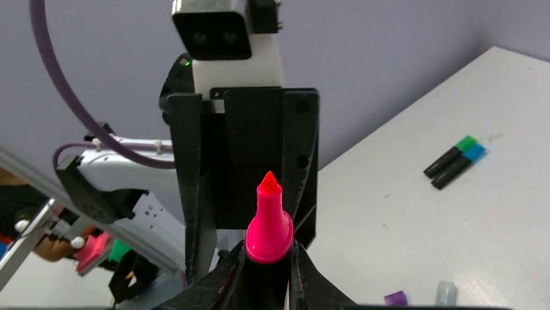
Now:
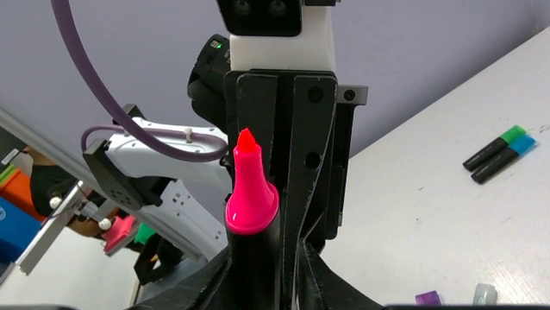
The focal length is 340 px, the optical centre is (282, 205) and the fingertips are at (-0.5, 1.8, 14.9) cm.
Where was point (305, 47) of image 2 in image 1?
[257, 67]
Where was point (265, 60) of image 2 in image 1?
[225, 80]
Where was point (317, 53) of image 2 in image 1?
[268, 72]
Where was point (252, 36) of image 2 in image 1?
[211, 60]
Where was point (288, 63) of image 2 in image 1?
[244, 81]
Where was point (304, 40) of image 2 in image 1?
[255, 61]
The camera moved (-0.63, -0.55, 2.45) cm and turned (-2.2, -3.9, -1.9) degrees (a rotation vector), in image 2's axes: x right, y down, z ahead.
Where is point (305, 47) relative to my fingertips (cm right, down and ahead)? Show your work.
Match in image 1: (257, 67)
Lens distortion: too large to triangulate
Depth by eye ≈ 18.4 cm
Right of the camera = (x - centre x) * depth / focal length = (305 - 282) * 18.4 / 340 = 1.2 cm
Down from the camera = (y - centre y) * depth / focal length = (47 - 205) * 18.4 / 340 = -8.6 cm
From the fingertips = (right, down, depth) - fingertips = (1.2, -8.6, 18.4) - (-0.5, 1.8, 14.9) = (1.7, -10.4, 3.5) cm
Would the fingertips close on that exact spot? no
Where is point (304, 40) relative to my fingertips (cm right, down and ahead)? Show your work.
Match in image 1: (255, 61)
Lens distortion: too large to triangulate
Depth by eye ≈ 18.3 cm
Right of the camera = (x - centre x) * depth / focal length = (304 - 282) * 18.3 / 340 = 1.2 cm
Down from the camera = (y - centre y) * depth / focal length = (40 - 205) * 18.3 / 340 = -8.9 cm
From the fingertips = (right, down, depth) - fingertips = (1.2, -8.9, 18.3) - (-0.5, 1.8, 14.9) = (1.7, -10.7, 3.4) cm
Would the fingertips close on that exact spot? no
